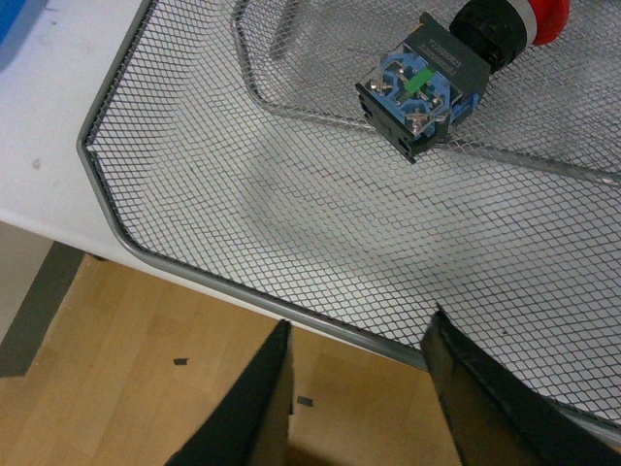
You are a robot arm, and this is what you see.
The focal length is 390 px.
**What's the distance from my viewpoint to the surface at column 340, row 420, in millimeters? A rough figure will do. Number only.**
928

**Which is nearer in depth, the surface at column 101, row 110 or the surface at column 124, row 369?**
surface at column 101, row 110

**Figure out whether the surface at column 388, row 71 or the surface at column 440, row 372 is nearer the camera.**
surface at column 440, row 372

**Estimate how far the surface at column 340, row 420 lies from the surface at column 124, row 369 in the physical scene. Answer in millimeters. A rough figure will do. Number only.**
604

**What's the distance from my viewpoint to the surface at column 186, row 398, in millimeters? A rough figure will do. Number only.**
1010

